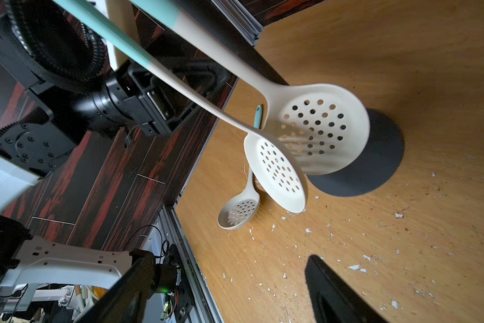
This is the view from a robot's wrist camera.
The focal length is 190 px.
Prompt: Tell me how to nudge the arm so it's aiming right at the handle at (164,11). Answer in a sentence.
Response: It needs 4.0 cm to the left and 11.4 cm up.

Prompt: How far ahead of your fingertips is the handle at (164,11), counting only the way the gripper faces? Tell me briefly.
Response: 8.8 cm or so.

